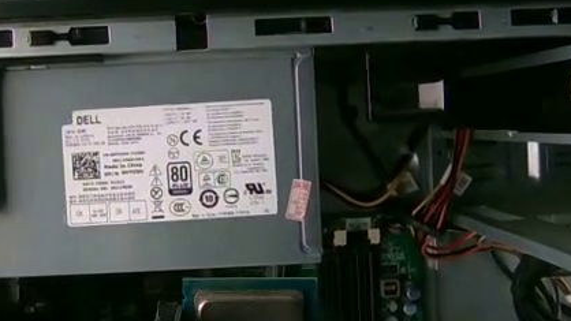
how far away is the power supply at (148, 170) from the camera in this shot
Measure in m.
About 0.199 meters.
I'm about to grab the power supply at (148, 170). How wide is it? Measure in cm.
About 7.7 centimeters.
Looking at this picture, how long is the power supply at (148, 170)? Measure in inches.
About 4.5 inches.
